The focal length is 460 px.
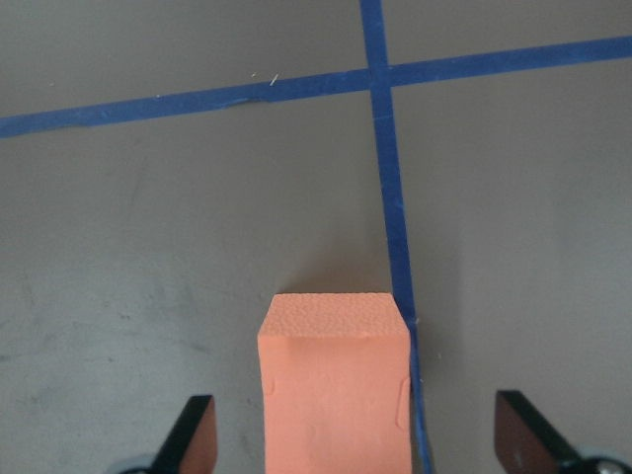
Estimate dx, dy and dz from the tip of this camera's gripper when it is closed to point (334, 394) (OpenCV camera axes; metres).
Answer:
(-0.006, 0.000, 0.010)

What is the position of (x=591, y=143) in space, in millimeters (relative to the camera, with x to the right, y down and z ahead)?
(128, -44, 213)

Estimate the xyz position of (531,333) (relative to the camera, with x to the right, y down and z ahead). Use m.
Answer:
(0.106, 0.047, 0.226)

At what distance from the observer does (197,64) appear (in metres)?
0.21

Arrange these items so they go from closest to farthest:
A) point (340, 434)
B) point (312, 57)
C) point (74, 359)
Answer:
point (340, 434), point (312, 57), point (74, 359)

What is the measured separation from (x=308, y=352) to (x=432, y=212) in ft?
0.31

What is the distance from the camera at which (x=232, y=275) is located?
0.23 meters

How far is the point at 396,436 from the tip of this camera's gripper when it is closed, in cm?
2.8

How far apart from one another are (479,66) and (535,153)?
0.05 metres

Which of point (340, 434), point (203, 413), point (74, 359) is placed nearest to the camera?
point (203, 413)

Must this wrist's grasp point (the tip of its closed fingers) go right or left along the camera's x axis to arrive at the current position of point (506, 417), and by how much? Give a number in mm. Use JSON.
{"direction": "right", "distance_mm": 44}

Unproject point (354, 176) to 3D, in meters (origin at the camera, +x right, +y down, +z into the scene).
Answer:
(0.018, -0.030, 0.219)

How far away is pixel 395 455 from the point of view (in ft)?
0.57

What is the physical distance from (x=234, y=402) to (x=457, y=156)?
0.547 feet

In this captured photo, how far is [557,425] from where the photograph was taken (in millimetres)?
232

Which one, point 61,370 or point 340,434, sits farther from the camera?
point 61,370

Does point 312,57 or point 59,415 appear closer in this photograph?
point 312,57

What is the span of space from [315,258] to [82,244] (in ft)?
0.39

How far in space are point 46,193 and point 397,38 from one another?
0.18m

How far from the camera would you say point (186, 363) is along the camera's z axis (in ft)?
0.78

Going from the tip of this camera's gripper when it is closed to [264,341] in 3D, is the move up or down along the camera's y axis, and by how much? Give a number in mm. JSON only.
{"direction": "up", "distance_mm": 20}

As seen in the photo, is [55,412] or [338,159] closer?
[338,159]

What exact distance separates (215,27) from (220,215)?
0.289 feet

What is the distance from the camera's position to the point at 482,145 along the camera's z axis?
215 mm

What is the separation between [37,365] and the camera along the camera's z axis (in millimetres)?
240

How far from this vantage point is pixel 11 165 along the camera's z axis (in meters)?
0.23

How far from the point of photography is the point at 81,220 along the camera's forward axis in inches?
8.99
